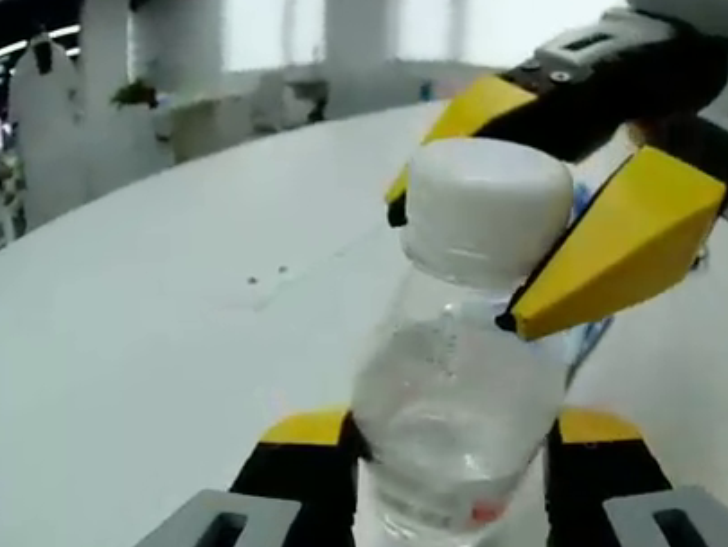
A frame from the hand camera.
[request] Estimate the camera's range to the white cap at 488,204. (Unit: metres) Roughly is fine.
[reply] 0.06 metres
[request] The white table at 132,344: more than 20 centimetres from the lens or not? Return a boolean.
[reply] true
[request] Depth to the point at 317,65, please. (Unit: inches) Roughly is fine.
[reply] 118 inches
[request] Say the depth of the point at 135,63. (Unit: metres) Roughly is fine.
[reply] 4.98 metres
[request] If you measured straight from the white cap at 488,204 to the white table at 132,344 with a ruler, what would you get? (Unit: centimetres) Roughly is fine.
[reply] 34 centimetres
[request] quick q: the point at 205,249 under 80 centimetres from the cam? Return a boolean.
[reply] true
